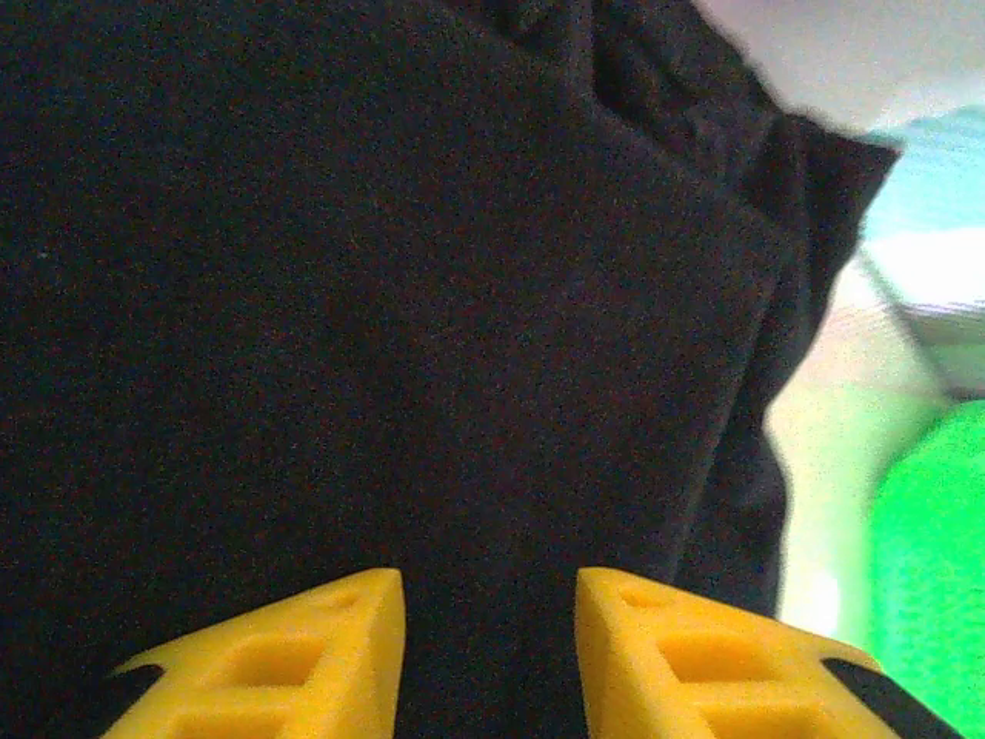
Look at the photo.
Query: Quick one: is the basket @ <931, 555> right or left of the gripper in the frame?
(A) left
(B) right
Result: (B)
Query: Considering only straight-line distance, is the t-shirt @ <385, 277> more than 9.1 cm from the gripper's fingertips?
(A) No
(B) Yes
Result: (A)
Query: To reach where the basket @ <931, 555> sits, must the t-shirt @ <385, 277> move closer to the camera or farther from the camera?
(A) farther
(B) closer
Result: (A)
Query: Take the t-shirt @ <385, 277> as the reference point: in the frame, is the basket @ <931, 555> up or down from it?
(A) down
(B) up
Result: (A)
